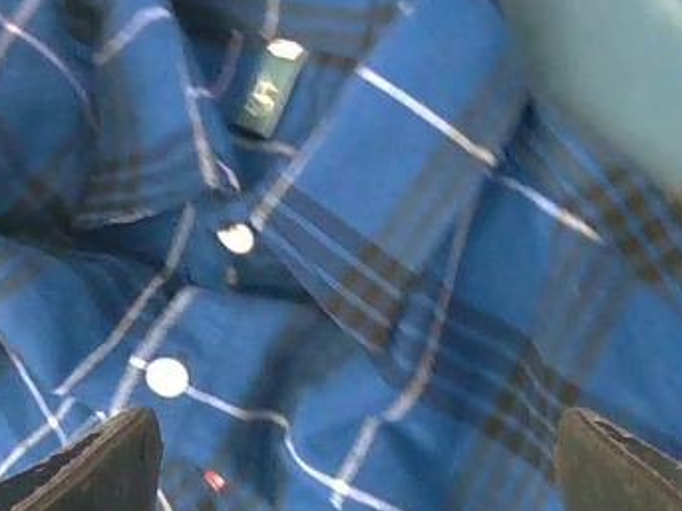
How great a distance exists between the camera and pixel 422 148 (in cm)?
24.4

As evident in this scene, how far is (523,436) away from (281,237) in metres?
0.10

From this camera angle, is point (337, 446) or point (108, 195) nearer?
point (337, 446)

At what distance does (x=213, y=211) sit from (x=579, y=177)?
0.433 feet

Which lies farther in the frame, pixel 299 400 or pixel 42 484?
pixel 299 400

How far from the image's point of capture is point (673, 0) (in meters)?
0.26

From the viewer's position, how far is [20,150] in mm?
285

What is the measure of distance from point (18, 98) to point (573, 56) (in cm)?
19.6

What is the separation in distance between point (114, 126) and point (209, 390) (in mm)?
110

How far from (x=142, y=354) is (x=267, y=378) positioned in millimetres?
45

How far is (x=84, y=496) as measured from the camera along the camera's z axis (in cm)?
10.7

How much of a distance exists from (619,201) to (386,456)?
0.354 ft

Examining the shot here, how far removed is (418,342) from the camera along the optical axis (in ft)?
0.80

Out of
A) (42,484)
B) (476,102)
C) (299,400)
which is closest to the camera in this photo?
(42,484)

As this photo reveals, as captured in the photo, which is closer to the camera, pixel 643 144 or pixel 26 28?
pixel 643 144

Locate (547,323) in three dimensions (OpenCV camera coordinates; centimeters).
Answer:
(6.6, 2.2, 24.5)

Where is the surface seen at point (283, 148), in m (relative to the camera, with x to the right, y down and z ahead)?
(-0.021, -0.040, 0.297)

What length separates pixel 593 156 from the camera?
0.794 ft

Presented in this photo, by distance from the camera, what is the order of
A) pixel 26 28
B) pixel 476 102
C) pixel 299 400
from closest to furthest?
pixel 476 102
pixel 299 400
pixel 26 28

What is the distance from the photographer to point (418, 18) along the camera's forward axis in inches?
9.67

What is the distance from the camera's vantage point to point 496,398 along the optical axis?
25.4 centimetres

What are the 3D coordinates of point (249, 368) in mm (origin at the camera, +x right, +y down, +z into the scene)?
(-32, 39, 269)

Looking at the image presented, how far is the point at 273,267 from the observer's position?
285 mm
